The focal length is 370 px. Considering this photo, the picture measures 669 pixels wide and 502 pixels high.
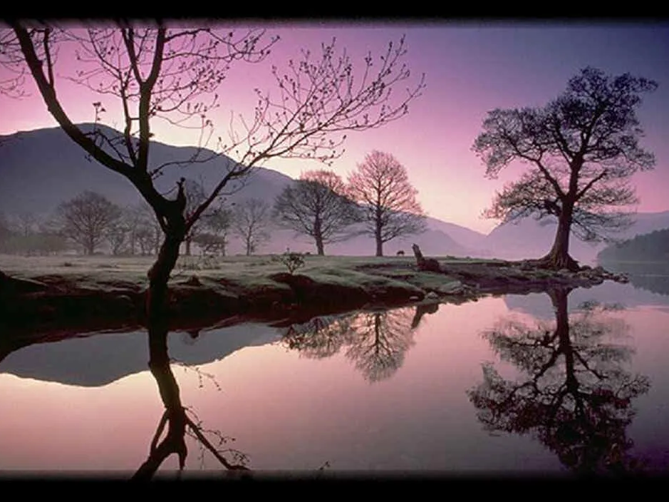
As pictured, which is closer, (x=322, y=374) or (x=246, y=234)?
(x=322, y=374)

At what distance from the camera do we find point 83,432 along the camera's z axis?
3.99 metres

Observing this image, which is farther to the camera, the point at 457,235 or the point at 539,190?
the point at 457,235

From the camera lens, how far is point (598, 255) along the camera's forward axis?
72.2 metres

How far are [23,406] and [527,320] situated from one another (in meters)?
11.1

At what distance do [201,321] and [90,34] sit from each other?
6.77 m

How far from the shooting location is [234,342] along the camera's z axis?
792 cm

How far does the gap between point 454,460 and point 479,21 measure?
15.3 feet

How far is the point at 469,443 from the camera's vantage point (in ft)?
11.7

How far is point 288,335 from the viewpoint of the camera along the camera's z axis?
344 inches

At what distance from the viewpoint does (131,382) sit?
18.2ft

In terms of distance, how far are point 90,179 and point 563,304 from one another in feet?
259

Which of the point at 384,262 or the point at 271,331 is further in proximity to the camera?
the point at 384,262

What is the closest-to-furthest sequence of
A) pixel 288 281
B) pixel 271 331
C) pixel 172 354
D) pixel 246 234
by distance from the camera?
1. pixel 172 354
2. pixel 271 331
3. pixel 288 281
4. pixel 246 234

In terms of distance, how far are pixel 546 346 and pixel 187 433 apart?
23.1ft

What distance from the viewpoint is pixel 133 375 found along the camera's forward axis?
5792 millimetres

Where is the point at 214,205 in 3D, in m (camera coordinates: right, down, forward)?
(-10.46, -3.94, 32.04)

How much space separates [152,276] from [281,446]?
242 inches

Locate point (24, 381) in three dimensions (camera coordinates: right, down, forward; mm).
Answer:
(-4655, 1954, 5540)

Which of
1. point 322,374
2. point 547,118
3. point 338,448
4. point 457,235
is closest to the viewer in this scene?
point 338,448

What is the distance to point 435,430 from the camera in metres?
3.87

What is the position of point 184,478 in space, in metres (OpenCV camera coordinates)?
(-1.29, 1.95, 3.17)

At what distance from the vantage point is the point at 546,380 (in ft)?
17.9
